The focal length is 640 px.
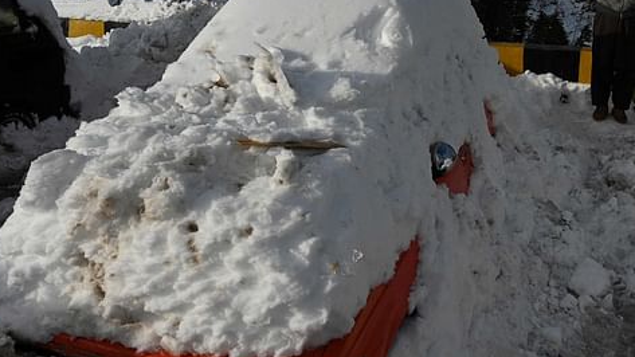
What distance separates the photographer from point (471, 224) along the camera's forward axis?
325 cm

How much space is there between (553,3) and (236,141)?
65.9m

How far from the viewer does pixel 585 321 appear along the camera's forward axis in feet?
11.1

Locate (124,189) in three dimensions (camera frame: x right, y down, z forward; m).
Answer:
(-0.71, 0.04, 2.39)

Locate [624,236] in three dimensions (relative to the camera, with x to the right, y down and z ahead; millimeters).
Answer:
(1930, 365, 3961)

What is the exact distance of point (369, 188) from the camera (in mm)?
2490

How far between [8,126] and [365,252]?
4.34 meters

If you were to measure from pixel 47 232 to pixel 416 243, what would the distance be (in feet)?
4.72

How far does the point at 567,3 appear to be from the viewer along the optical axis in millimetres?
62949

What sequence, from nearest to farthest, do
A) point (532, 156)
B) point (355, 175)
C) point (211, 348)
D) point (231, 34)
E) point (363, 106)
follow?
1. point (211, 348)
2. point (355, 175)
3. point (363, 106)
4. point (231, 34)
5. point (532, 156)

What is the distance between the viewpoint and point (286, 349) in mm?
2022

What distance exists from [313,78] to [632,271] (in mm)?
2198

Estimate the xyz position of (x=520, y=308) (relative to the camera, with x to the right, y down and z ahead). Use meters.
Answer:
(1.07, 0.68, 3.36)

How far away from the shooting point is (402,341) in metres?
2.49

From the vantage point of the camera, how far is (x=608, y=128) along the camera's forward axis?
5493 mm

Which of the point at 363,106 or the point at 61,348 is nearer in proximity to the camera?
the point at 61,348

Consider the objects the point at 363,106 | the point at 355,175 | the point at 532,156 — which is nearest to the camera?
the point at 355,175

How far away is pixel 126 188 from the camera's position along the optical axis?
2.39m

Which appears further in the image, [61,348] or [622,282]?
[622,282]

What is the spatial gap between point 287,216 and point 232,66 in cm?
121

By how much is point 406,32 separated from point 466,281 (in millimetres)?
1347

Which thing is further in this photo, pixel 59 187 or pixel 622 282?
pixel 622 282

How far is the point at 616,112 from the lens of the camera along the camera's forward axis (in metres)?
5.56
